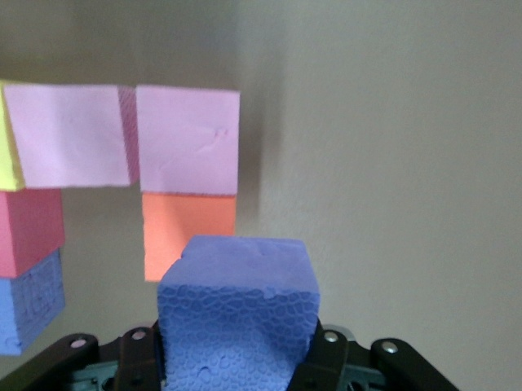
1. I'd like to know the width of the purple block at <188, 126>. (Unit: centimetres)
5.9 centimeters
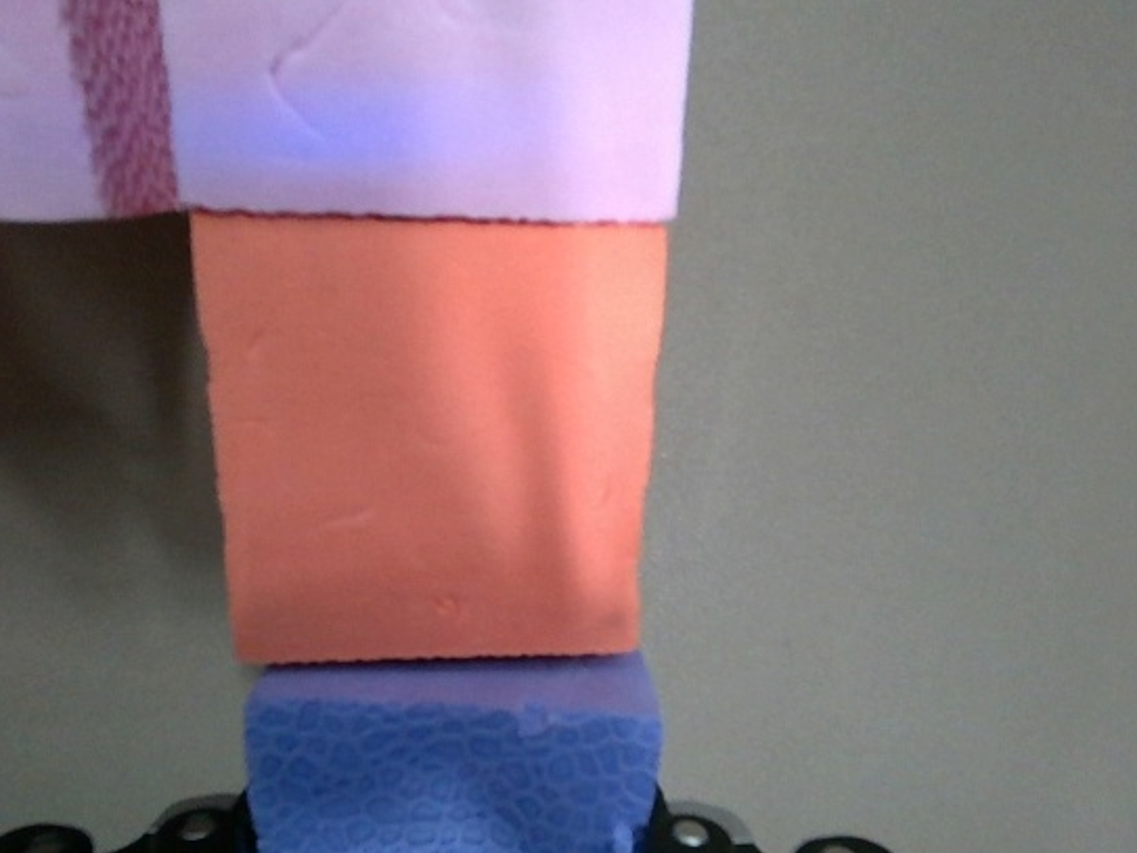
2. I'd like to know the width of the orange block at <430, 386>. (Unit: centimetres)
5.7 centimeters
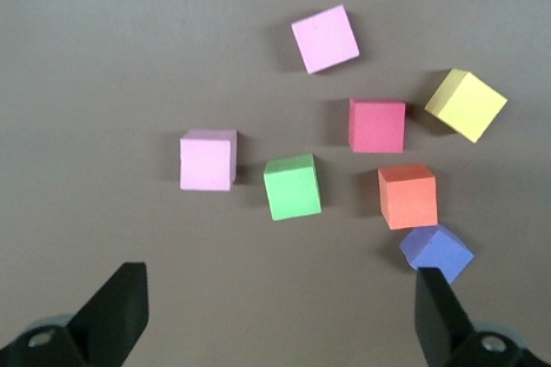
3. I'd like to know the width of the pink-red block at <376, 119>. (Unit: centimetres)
6.6 centimeters
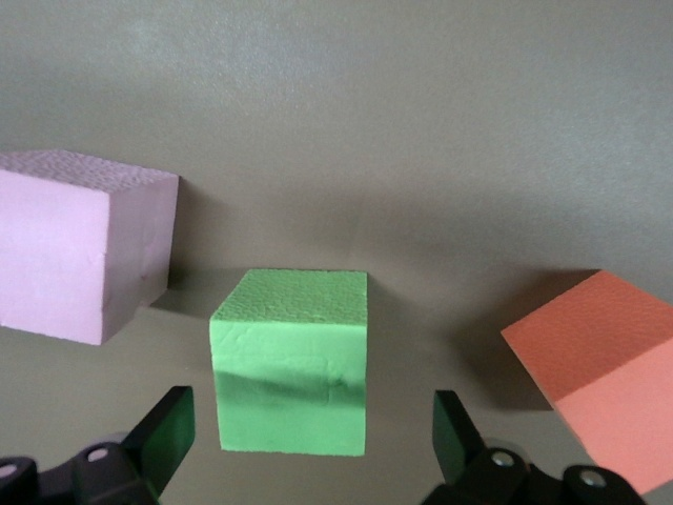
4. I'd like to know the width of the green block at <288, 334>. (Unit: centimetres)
6.0 centimeters
